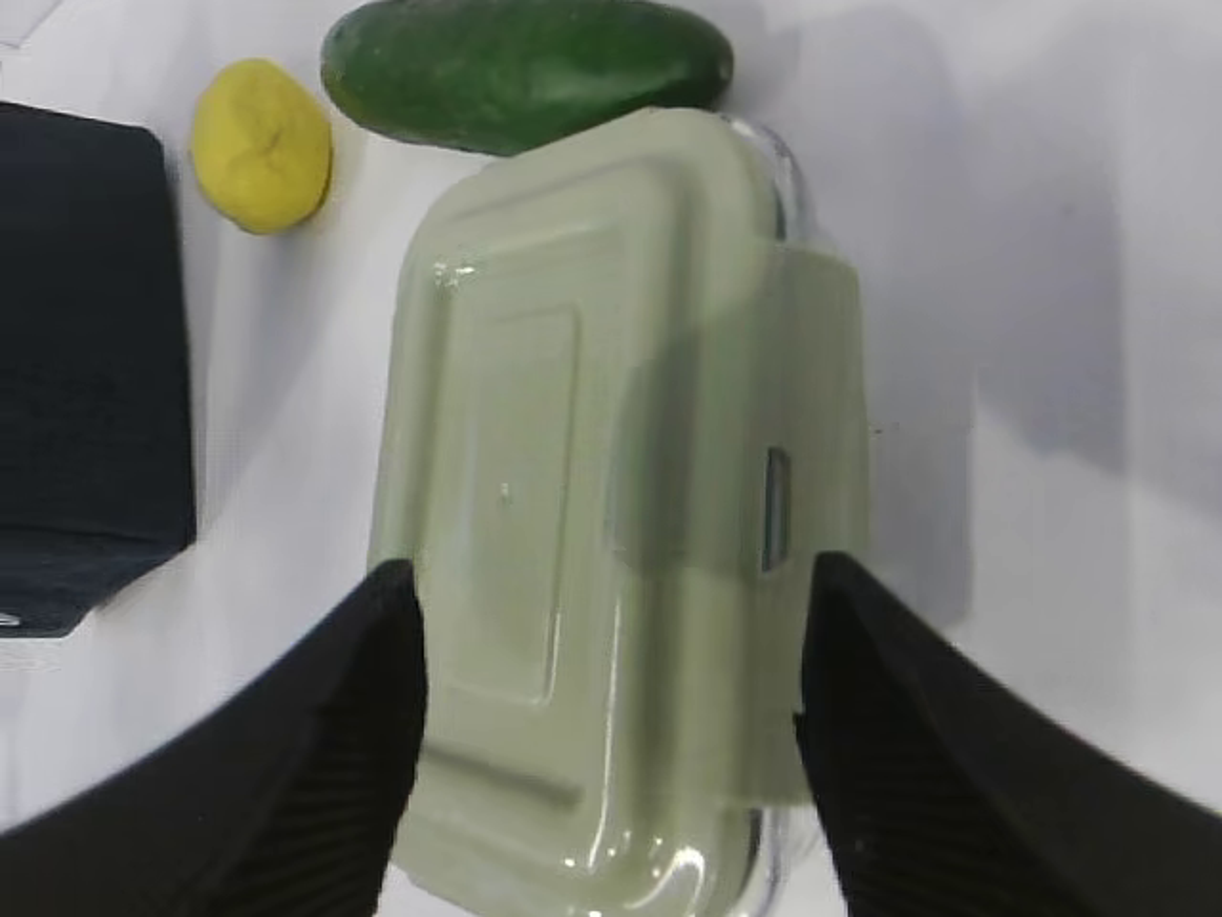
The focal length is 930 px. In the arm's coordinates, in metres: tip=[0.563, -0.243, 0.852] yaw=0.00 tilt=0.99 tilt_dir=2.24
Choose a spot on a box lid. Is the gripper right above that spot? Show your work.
Box lid: pixel (611, 554)
Spot straight below the gripper: (713, 628)
Offset right in the picture ≈ -0.017 m
Offset up in the picture ≈ 0.013 m
Picture right, in the arm's axes = (cos(yaw), sin(yaw)) = (cos(0.00), sin(0.00)) = (1.000, 0.000)
Picture up, in the arm's axes = (-sin(yaw), cos(yaw)) = (0.000, 1.000)
Move = offset right × picture right + offset up × picture up = -0.017 × (1.000, 0.000) + 0.013 × (0.000, 1.000) = (-0.017, 0.013) m
Goal = tip + move = (0.563, -0.243) + (-0.017, 0.013) = (0.546, -0.230) m
Distance to move = √((-0.017)² + 0.013²) = 0.021 m
Lined up (within 0.02 m)? 0.021 ≥ 0.02, so no
